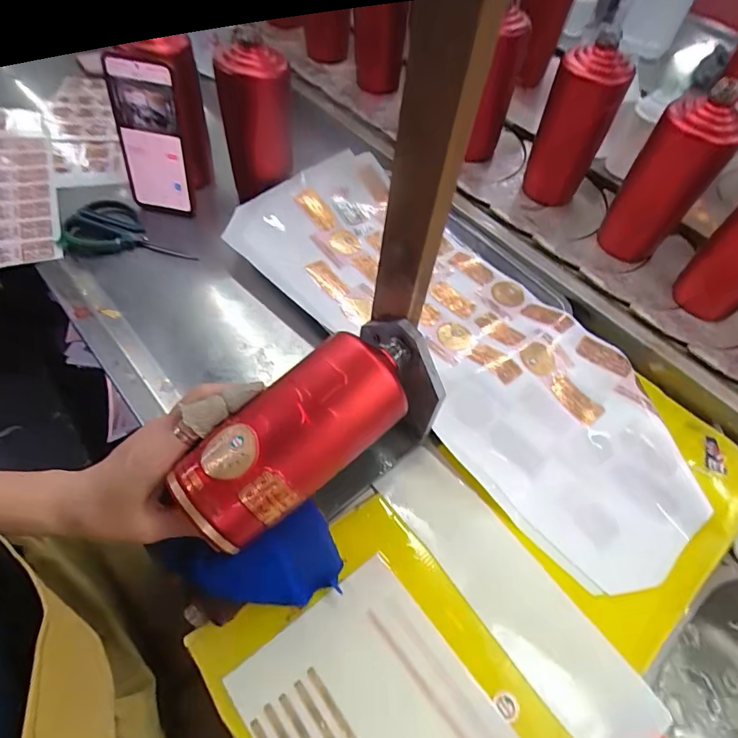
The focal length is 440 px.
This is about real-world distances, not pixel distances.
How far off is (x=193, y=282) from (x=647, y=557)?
1.847ft

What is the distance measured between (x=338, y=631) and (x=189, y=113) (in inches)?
22.43

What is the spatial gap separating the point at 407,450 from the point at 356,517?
0.269 ft

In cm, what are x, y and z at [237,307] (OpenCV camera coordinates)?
(-15.6, -7.2, 53.3)

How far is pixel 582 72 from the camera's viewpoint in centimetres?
53.3

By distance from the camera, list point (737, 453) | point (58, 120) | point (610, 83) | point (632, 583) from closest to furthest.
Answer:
point (632, 583) → point (737, 453) → point (610, 83) → point (58, 120)

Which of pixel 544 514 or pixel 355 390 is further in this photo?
pixel 544 514

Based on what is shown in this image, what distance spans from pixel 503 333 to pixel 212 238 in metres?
0.37

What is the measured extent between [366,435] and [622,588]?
0.26 metres

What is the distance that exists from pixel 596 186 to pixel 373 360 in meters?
0.57

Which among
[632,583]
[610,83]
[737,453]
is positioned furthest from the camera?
[610,83]

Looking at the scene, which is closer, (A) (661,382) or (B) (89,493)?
(B) (89,493)

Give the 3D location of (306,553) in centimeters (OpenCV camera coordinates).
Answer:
(-4.8, 14.2, 33.5)

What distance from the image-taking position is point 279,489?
29.5cm

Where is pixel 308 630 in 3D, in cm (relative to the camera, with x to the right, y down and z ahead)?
(-4.7, 20.2, 33.5)

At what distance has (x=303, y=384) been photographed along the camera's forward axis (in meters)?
0.31

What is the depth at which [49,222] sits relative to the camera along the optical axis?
0.56 m

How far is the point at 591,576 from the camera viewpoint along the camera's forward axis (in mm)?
375

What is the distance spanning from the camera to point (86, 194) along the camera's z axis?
60.3 centimetres

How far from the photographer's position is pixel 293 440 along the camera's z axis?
298mm

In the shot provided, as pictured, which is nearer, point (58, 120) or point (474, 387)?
point (474, 387)

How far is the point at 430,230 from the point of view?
0.29 metres

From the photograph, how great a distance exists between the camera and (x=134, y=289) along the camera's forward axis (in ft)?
1.76
